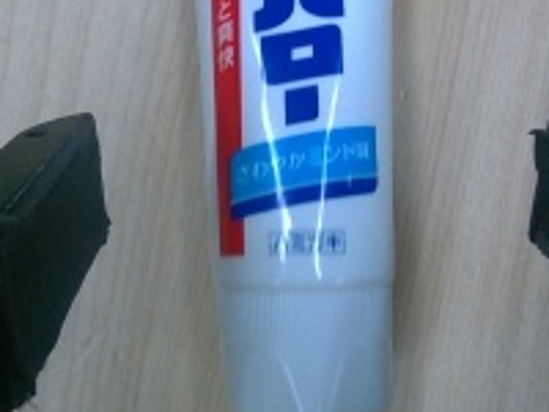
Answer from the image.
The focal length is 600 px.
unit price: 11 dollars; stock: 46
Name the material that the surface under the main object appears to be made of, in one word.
Wood
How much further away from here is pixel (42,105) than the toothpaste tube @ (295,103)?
3.7cm
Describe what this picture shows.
A white toothpaste tube with Japanese text and red and blue markings lies on a light wood-grain surface, with dark gripper fingers at the left and right edges.
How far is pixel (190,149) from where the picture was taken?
15.8cm
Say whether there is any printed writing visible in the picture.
Yes, there is.
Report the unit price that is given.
11 dollars
